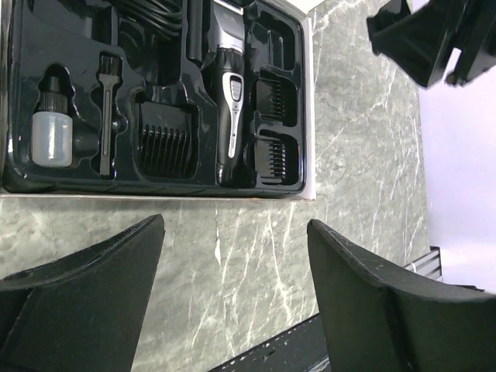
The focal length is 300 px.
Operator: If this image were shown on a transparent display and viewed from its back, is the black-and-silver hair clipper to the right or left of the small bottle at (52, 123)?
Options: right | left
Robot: left
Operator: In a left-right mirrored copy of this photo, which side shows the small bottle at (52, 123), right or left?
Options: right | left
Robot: right
